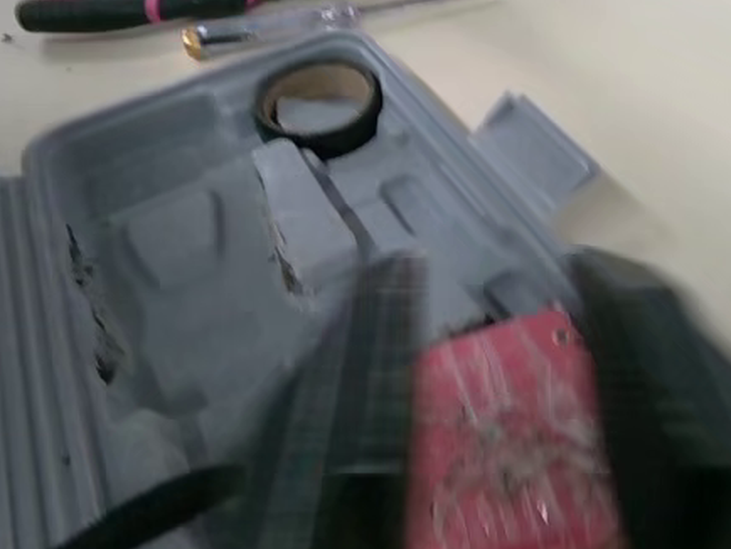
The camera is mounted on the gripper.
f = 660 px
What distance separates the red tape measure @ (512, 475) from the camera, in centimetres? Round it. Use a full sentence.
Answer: The red tape measure @ (512, 475) sits 12 centimetres from the camera.
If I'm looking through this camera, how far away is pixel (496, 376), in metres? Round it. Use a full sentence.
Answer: The estimated depth of pixel (496, 376) from the camera is 0.13 metres.
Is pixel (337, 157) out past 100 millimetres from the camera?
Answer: Yes
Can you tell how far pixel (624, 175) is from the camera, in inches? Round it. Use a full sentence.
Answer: From the viewpoint of this photo, pixel (624, 175) is 8 inches away.
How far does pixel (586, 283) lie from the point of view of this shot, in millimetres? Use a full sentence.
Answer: Looking through the camera, pixel (586, 283) is about 81 millimetres away.
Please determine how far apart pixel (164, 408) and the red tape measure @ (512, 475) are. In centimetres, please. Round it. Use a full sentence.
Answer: The direct distance between pixel (164, 408) and the red tape measure @ (512, 475) works out to 9 centimetres.
